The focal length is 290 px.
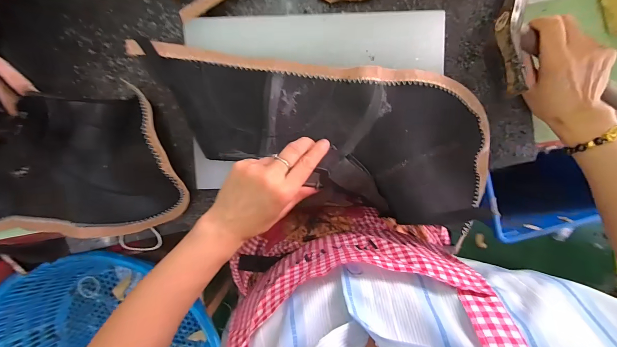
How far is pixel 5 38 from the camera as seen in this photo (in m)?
0.34

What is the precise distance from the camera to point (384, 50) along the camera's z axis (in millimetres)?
337

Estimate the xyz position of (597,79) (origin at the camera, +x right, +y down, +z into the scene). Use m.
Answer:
(0.306, -0.100, 0.304)

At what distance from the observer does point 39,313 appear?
2.220 feet

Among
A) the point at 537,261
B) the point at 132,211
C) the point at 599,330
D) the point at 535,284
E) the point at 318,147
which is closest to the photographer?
the point at 599,330

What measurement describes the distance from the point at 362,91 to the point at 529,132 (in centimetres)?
23.1

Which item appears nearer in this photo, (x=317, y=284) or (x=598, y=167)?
(x=317, y=284)

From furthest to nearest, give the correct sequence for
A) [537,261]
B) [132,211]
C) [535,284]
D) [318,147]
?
[537,261]
[132,211]
[318,147]
[535,284]

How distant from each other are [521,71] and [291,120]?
0.25 meters

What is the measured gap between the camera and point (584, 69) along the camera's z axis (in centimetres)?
29.9

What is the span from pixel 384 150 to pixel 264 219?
157mm

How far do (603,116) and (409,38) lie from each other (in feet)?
0.73

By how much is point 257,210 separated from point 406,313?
0.16 m

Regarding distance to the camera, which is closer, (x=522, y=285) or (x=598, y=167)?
(x=522, y=285)

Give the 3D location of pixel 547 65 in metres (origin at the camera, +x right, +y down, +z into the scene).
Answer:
(0.254, -0.115, 0.305)

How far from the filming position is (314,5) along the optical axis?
35.2cm

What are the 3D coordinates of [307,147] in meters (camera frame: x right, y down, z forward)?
(-0.001, -0.028, 0.308)

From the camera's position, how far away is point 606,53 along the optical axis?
292 millimetres

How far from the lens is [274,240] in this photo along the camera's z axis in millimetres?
442

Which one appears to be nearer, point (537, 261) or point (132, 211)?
point (132, 211)

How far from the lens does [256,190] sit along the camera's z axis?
283 mm

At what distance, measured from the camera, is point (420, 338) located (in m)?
0.20
